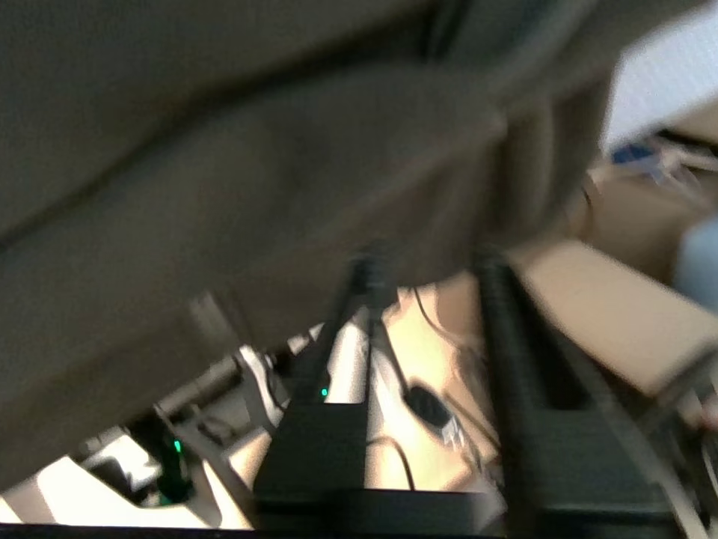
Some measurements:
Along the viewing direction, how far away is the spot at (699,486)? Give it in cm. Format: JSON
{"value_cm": 33.7}
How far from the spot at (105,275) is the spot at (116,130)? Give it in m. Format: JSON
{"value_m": 0.043}
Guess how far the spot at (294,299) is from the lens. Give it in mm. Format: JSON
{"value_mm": 230}
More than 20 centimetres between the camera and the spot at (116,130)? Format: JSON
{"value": false}
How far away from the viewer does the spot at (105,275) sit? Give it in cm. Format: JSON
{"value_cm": 15.0}
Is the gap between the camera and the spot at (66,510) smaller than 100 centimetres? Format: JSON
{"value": true}
